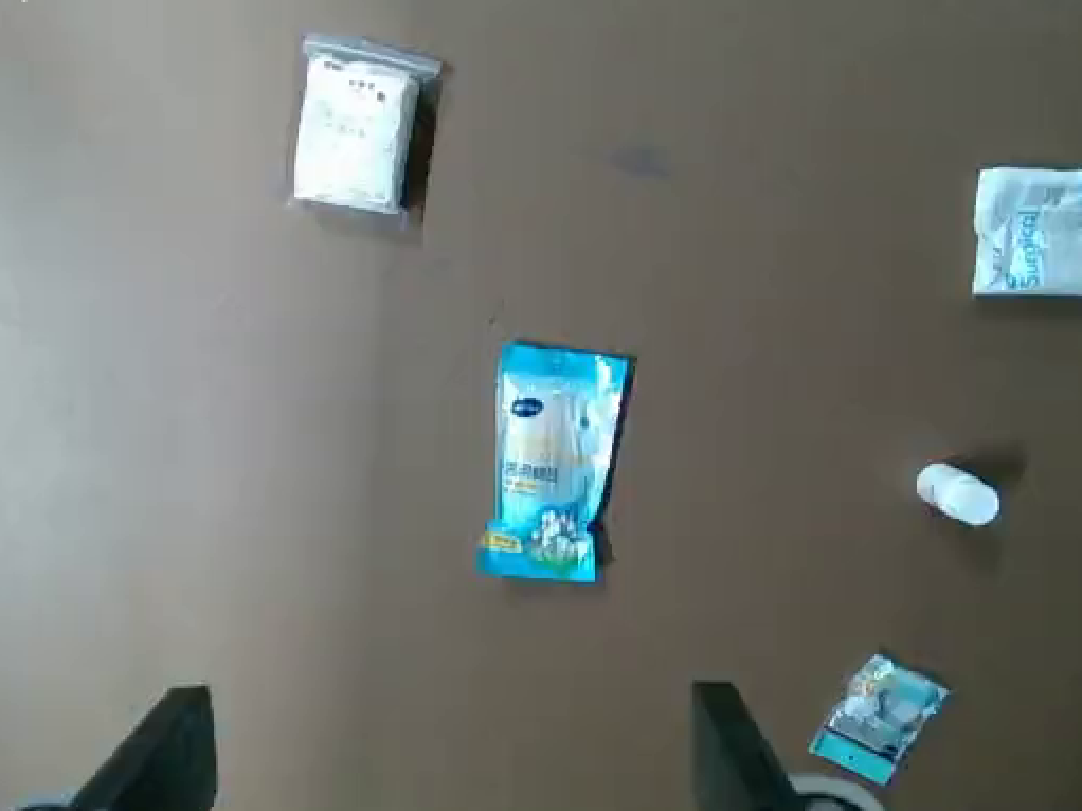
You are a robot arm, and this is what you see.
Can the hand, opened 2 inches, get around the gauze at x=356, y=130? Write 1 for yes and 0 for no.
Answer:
0
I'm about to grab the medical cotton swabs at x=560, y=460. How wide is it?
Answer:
3.5 inches
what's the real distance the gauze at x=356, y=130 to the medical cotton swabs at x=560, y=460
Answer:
10.7 inches
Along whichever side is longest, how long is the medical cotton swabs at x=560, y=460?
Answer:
6.9 inches
